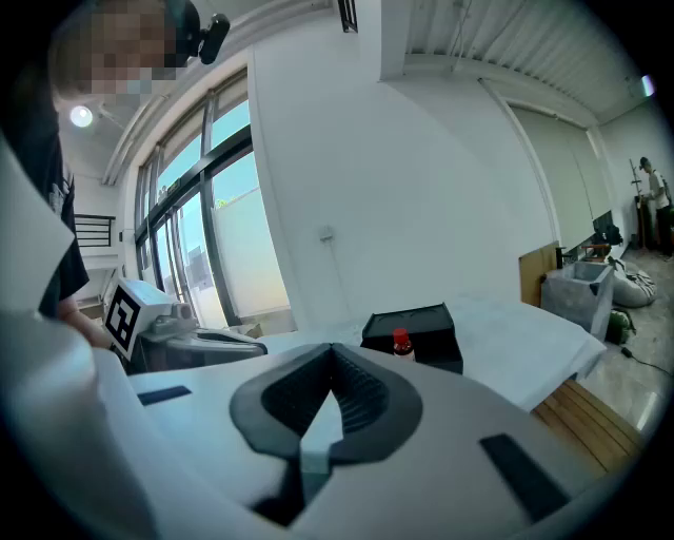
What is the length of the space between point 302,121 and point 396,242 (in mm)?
1111

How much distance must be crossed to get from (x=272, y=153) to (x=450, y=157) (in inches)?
48.83

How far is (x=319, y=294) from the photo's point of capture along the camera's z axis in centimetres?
99.7

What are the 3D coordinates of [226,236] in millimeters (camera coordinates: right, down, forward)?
(-1116, -311, 1415)

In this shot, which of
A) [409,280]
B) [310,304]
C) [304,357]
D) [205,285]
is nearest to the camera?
[304,357]

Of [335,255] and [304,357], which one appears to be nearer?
[304,357]

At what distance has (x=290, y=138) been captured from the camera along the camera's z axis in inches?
37.39

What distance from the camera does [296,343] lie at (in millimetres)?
653

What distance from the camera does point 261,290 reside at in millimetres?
1387

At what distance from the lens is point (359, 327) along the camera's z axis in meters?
0.64

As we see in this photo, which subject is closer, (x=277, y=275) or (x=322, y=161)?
(x=322, y=161)

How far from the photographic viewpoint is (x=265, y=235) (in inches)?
52.47

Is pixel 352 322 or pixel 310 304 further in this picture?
pixel 310 304

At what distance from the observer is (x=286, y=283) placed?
1.01m

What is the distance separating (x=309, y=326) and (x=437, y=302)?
838 mm

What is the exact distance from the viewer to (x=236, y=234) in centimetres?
139.1

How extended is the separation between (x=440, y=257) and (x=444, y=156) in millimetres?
672

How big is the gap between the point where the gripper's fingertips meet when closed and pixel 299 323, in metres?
1.00

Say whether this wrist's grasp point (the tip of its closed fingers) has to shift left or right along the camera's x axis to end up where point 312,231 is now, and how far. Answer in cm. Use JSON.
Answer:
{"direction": "left", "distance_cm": 14.8}

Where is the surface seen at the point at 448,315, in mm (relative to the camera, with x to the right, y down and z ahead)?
(289, 126, 355)

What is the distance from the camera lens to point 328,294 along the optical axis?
3.242 ft

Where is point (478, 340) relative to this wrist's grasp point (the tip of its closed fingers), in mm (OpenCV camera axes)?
(372, 134, 201)

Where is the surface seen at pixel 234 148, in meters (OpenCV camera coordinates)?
(-1.077, -1.252, 1.264)

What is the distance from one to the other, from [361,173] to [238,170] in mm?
1352

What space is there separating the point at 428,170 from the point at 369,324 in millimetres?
977

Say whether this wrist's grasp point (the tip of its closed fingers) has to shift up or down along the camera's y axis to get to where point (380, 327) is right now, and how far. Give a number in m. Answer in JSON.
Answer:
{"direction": "down", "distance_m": 0.125}

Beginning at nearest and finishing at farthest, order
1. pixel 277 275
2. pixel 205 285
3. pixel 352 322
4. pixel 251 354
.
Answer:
pixel 251 354 → pixel 352 322 → pixel 277 275 → pixel 205 285
